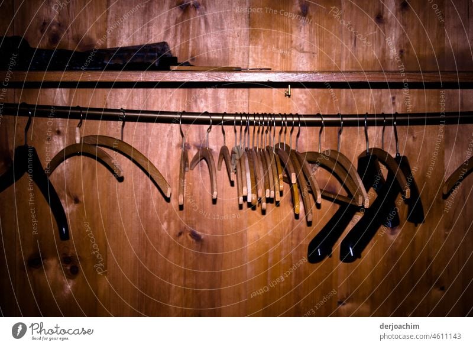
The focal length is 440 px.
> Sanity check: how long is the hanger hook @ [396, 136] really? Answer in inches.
3.7 inches
